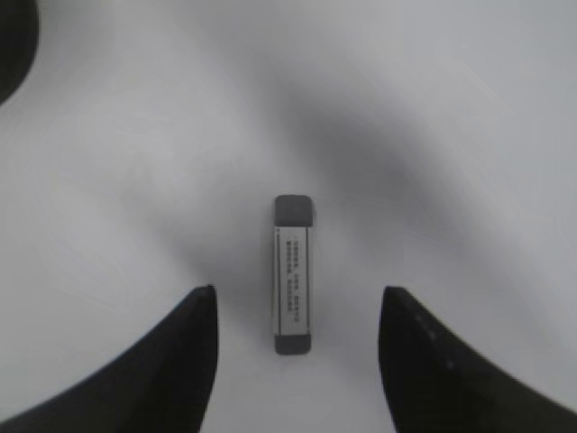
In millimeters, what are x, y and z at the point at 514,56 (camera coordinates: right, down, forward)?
(101, -64, 200)

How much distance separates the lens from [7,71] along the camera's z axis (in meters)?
0.158

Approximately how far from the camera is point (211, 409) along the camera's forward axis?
0.208 m

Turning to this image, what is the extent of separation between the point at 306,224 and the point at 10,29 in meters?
0.133

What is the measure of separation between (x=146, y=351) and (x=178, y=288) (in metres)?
0.117

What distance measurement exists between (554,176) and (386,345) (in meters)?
0.147

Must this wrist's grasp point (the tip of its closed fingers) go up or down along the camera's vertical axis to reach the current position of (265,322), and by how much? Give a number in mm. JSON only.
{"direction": "down", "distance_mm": 21}

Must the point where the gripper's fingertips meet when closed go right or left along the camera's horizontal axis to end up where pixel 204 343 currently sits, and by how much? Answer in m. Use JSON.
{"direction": "left", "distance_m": 0.022}

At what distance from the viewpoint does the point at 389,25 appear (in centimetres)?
19.4

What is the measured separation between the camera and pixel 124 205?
0.192 meters

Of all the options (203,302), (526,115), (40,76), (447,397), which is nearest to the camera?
(447,397)

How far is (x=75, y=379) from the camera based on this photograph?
200 millimetres

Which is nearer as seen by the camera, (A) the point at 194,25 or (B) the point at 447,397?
(B) the point at 447,397

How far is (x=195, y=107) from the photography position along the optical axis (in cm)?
19.0

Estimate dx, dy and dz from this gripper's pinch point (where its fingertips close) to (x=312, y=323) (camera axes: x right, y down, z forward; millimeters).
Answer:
(8, 21, 84)

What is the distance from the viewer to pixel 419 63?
19.7cm

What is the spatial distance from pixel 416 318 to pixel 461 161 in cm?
12.6

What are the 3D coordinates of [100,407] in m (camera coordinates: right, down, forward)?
(-0.028, 0.031, 0.067)

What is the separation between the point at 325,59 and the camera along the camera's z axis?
0.193 metres

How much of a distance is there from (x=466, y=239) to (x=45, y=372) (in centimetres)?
20.0

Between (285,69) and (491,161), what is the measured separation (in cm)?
10.4

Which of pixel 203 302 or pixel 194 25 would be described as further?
pixel 194 25

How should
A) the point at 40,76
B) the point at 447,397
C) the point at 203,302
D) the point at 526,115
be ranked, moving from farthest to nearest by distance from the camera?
the point at 526,115 → the point at 40,76 → the point at 203,302 → the point at 447,397

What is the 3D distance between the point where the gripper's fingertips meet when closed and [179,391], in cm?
4.0

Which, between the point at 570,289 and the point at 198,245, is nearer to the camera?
the point at 198,245

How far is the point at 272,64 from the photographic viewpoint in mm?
191

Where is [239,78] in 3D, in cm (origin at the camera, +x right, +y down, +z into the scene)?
(-2.1, -5.2, 19.1)
